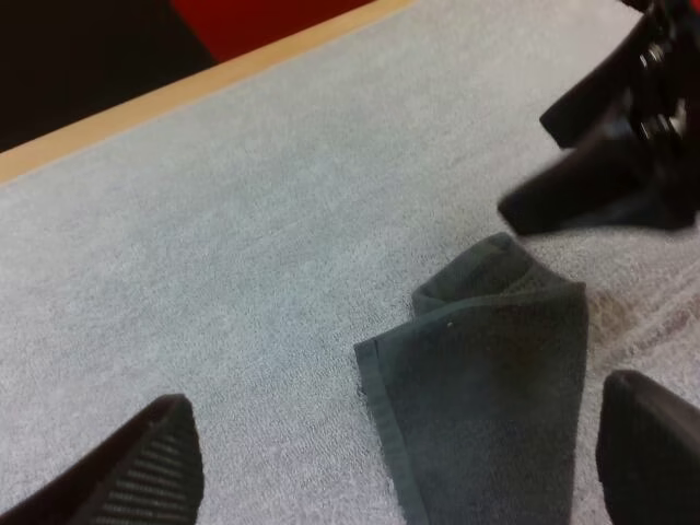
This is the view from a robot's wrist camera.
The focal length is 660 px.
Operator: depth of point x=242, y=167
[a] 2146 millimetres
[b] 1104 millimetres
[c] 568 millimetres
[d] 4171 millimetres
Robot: [c] 568 millimetres
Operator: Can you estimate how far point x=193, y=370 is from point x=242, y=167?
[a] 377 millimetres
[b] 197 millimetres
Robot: [b] 197 millimetres
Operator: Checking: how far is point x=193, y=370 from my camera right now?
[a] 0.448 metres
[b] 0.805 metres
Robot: [a] 0.448 metres
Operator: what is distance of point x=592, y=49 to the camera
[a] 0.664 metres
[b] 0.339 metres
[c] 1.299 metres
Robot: [a] 0.664 metres
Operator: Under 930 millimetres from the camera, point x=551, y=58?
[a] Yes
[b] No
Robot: [a] Yes
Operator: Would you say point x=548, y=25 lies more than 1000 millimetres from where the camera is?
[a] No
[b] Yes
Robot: [a] No
